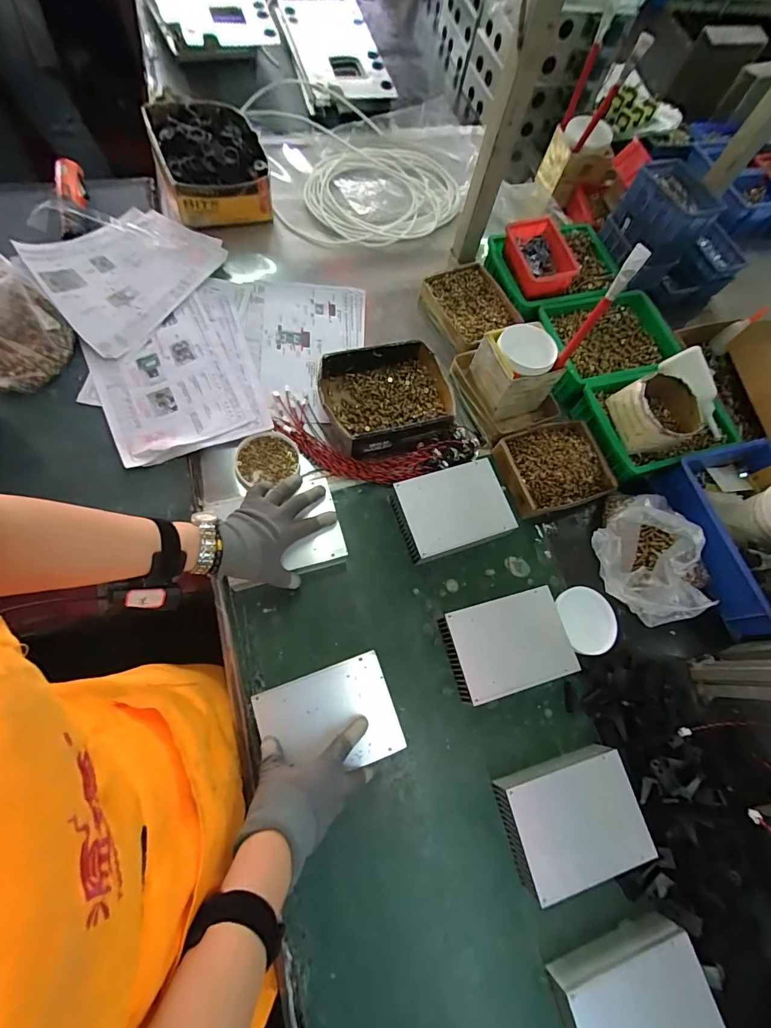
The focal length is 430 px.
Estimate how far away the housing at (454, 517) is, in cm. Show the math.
Endpoints: (399, 526), (503, 490)
Physical span ≈ 16.9 cm
Span in the image = √((503 - 399)² + (526 - 490)²) = 110 px
Distance from the camera = focal length · physical span / span in the image = 430 · 16.9 / 110 = 66.1 cm
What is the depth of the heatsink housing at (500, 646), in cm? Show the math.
Endpoints: (450, 665), (563, 629)
Physical span ≈ 16.5 cm
Span in the image = √((563 - 450)² + (665 - 629)²) = 119 px
Distance from the camera = focal length · physical span / span in the image = 430 · 16.5 / 119 = 59.6 cm
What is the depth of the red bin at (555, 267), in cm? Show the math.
Endpoints: (520, 220), (559, 295)
Physical span ≈ 16.1 cm
Span in the image = √((559 - 520)² + (295 - 220)²) = 85 px
Distance from the camera = focal length · physical span / span in the image = 430 · 16.1 / 85 = 81.4 cm
